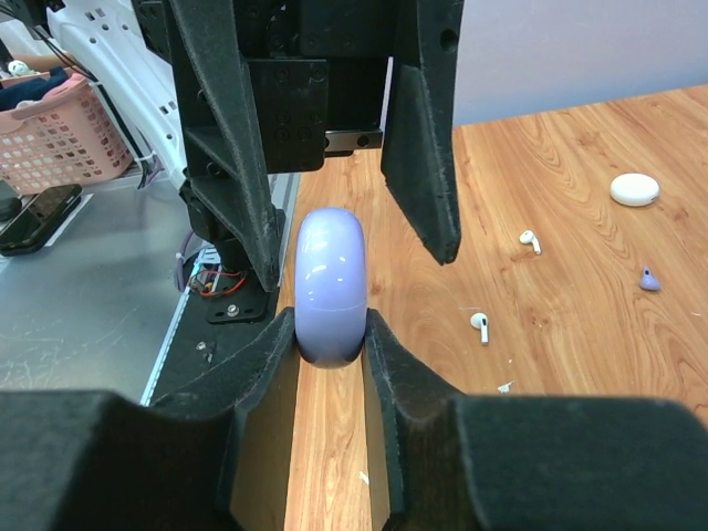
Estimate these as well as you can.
Question: Distance of pixel <454, 40> from the lens? Give it in m. Number only.
Answer: 0.159

Question: Out of pixel <224, 513> and pixel <451, 116>, which one is the farther away?
Answer: pixel <451, 116>

Question: Looking at this photo, what's the depth of pixel <669, 241>? Give it in m. Number only.
Answer: 0.453

Question: does pixel <584, 346> sit closer to the lens than pixel <160, 487> does
Return a boolean.
Answer: False

